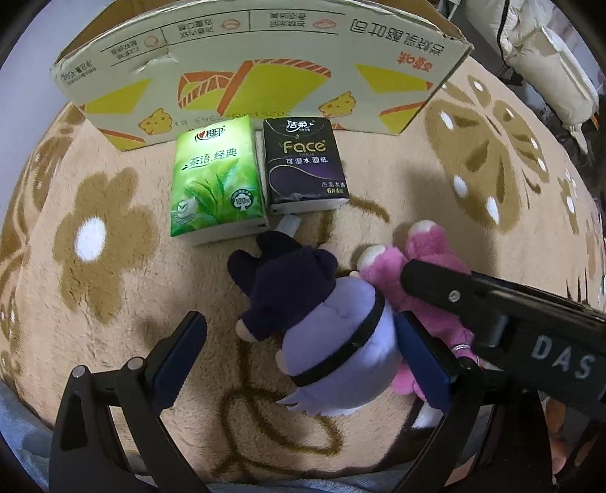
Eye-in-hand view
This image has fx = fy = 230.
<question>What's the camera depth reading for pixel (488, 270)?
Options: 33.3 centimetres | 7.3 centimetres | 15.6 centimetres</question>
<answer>15.6 centimetres</answer>
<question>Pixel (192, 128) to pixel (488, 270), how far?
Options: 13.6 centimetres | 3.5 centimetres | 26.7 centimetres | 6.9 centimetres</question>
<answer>26.7 centimetres</answer>
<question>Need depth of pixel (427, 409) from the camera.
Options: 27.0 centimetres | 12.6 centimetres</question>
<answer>12.6 centimetres</answer>
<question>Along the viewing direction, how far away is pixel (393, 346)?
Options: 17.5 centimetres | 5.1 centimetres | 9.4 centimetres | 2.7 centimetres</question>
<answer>9.4 centimetres</answer>
